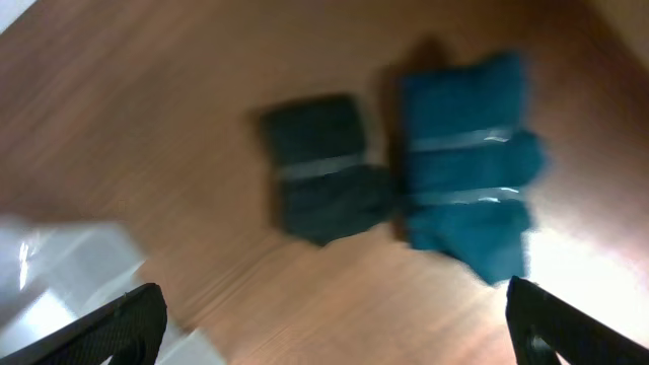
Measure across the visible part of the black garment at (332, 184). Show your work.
Actual size ≈ 15.5 cm
Edge pixels: (316, 99), (343, 236)
Size in the image = √((343 − 316)² + (236 − 99)²) = 140 px
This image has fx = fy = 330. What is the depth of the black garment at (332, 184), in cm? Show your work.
Distance from the camera = focal length × actual size ÷ size in the image = 330 × 15.5 ÷ 140 = 36.5 cm
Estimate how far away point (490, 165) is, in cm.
32.8
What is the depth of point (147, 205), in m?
0.398
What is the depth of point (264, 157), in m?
0.392
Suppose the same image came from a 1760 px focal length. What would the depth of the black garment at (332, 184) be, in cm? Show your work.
Distance from the camera = focal length × actual size ÷ size in the image = 1760 × 15.5 ÷ 140 = 194.9 cm
